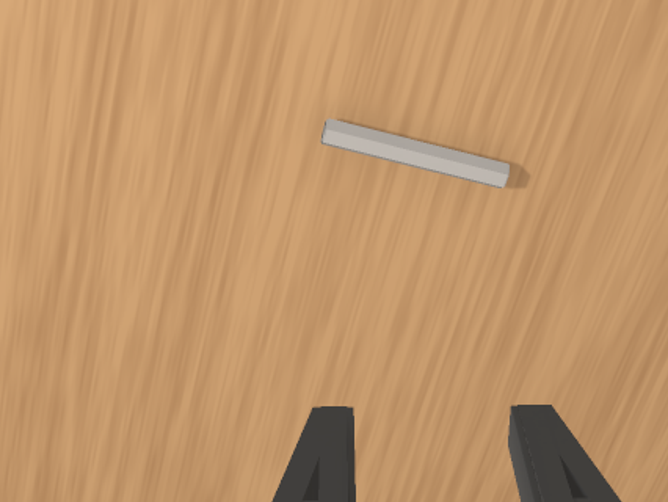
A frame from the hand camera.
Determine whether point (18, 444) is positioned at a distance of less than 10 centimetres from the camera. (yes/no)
No.
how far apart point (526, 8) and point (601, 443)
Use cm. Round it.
~11 centimetres
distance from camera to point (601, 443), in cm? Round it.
Point (601, 443) sits about 27 centimetres away.
